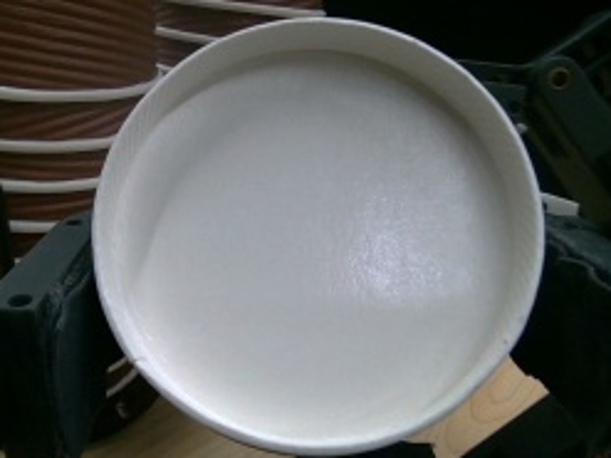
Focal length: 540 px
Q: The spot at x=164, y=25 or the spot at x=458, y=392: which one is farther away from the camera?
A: The spot at x=164, y=25 is more distant.
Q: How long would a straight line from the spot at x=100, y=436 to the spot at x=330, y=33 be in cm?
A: About 19.6 centimetres, straight-line.
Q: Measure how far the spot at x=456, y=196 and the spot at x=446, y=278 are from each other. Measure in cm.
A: It's about 1.4 centimetres.
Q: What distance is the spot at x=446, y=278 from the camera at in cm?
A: The camera is 9.2 centimetres from the spot at x=446, y=278.
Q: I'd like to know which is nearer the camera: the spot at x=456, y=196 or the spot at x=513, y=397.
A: The spot at x=456, y=196 is closer to the camera.
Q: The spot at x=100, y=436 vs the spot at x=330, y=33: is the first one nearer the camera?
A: No
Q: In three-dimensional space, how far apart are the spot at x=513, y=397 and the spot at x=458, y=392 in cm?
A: Best guess: 24.4 centimetres.
